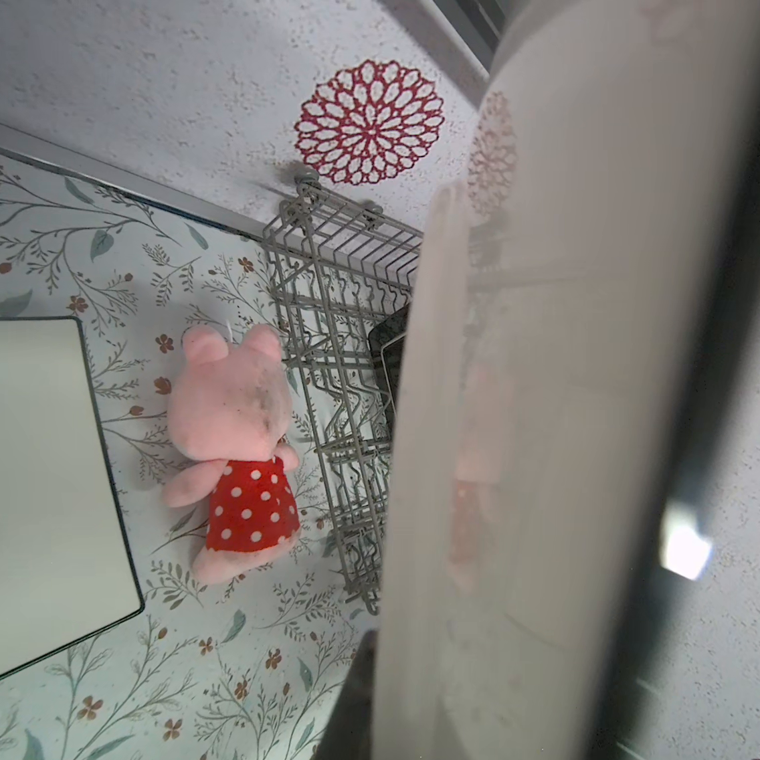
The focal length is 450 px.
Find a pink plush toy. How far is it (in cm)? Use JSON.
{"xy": [232, 403], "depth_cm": 37.2}
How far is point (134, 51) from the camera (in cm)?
36.4
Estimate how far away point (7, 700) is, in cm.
28.0
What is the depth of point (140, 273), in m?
0.425
